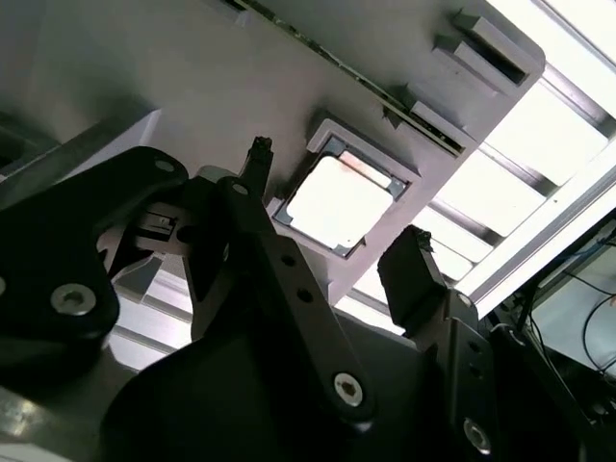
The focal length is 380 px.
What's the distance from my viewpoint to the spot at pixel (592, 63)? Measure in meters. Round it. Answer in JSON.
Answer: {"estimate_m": 0.17}
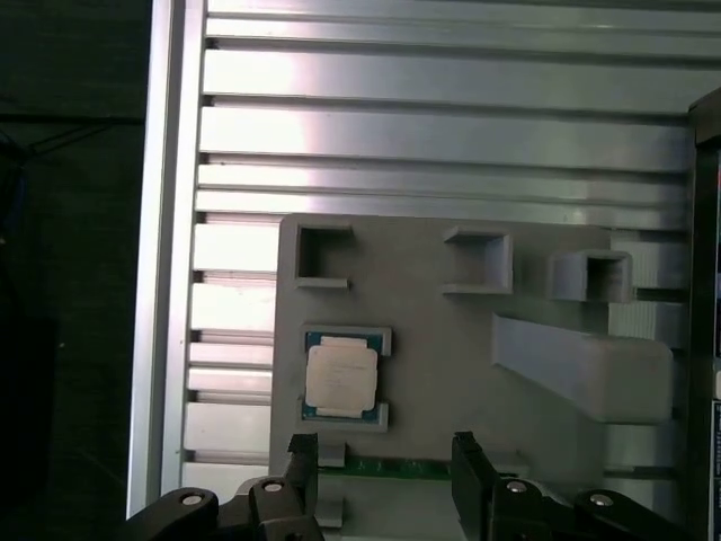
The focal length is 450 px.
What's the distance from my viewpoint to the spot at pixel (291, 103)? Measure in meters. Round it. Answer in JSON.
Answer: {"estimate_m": 0.30}
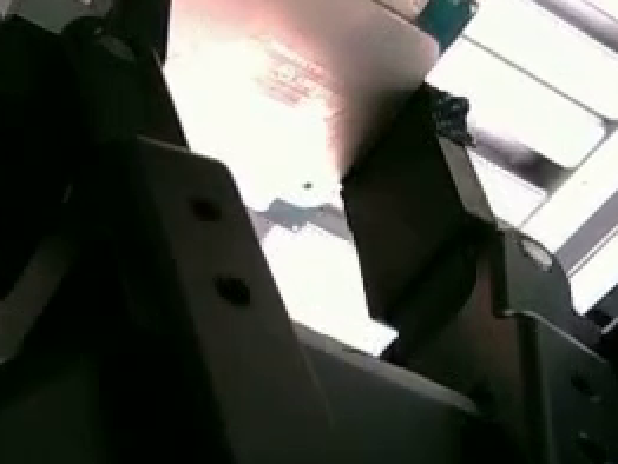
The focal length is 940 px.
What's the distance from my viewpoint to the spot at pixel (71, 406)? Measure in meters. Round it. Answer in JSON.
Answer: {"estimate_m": 0.07}
